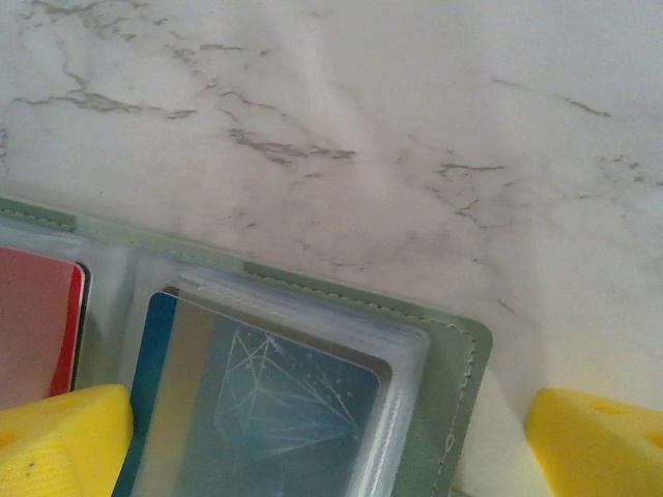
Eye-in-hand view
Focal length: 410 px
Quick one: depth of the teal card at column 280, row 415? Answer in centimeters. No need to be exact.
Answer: Around 9 cm.
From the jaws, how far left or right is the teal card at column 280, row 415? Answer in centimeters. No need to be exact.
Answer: 1 cm to the left.
